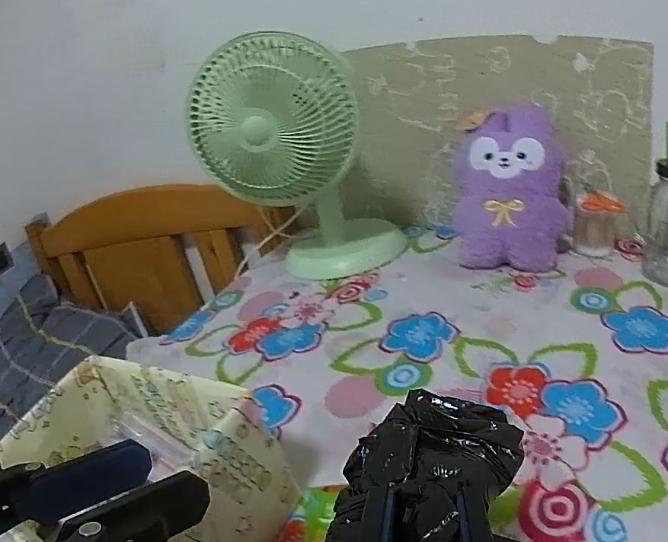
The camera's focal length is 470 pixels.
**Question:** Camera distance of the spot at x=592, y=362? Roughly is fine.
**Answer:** 35 cm or so.

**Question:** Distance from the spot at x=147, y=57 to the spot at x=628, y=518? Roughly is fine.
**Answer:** They're about 100 cm apart.

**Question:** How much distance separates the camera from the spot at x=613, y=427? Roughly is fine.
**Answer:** It's 28 cm away.

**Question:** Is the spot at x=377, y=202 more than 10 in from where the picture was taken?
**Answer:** yes

